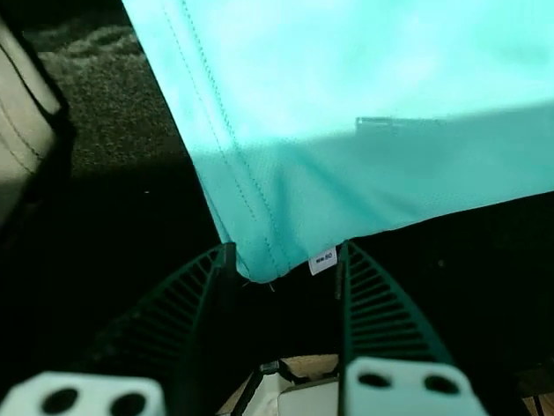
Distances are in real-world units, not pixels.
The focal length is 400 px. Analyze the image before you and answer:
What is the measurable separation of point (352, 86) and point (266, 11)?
42 mm

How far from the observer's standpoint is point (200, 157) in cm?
15.5

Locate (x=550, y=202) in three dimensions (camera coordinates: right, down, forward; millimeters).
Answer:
(130, -3, 194)

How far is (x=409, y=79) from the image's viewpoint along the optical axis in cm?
15.4

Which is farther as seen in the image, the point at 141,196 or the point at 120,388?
the point at 141,196

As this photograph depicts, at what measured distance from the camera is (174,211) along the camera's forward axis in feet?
0.603

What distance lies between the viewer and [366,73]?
0.498 feet

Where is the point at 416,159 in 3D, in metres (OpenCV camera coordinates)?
(0.057, -0.020, 0.165)

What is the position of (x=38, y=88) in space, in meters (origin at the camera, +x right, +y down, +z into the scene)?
(-0.090, -0.045, 0.149)

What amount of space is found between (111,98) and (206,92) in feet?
0.135

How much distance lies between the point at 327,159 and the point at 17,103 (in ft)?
0.392

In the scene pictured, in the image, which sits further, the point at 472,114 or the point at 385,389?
the point at 472,114

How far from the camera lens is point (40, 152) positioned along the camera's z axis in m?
0.154

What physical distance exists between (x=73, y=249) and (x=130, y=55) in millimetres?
97

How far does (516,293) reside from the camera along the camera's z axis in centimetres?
22.0

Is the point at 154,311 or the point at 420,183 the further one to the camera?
the point at 420,183

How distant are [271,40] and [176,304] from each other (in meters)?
0.098

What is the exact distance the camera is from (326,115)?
155 millimetres

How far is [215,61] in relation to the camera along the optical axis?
144mm

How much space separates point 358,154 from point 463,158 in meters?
0.044

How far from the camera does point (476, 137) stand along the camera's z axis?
0.164 m
